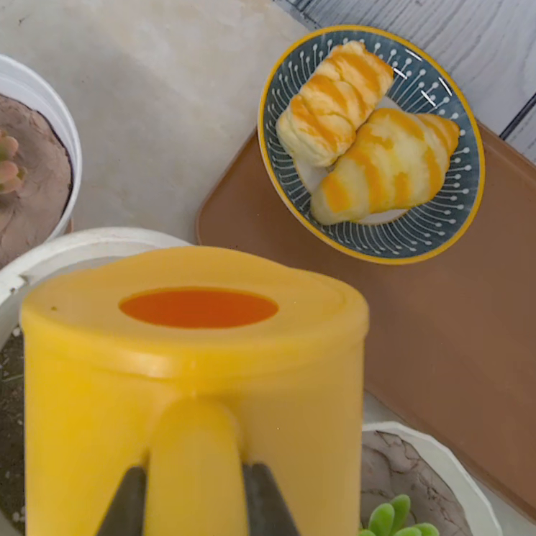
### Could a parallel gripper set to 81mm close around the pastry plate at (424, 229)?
No.

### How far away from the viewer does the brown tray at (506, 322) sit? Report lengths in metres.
It's 0.393m away.

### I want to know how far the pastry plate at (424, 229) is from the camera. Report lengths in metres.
The pastry plate at (424, 229) sits about 0.369m away.

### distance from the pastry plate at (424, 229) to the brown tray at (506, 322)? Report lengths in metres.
Best guess: 0.108m.

